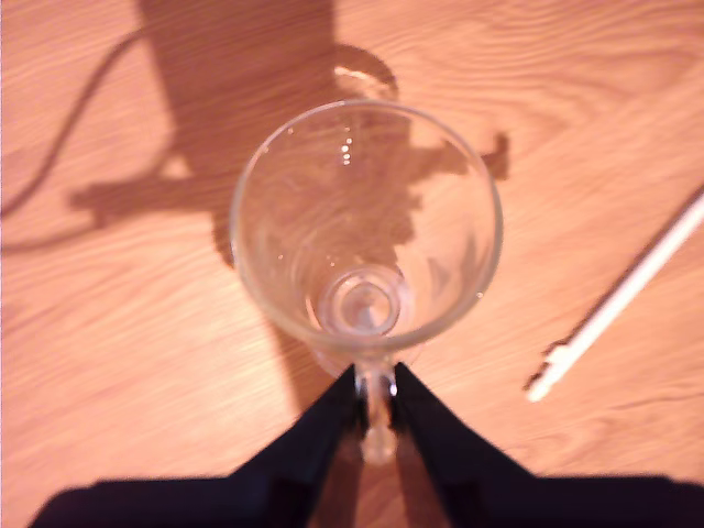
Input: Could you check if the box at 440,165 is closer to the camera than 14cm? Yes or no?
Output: not in frame
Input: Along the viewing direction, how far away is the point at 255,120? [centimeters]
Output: about 22.6cm
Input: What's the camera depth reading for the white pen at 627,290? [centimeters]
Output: about 25.4cm
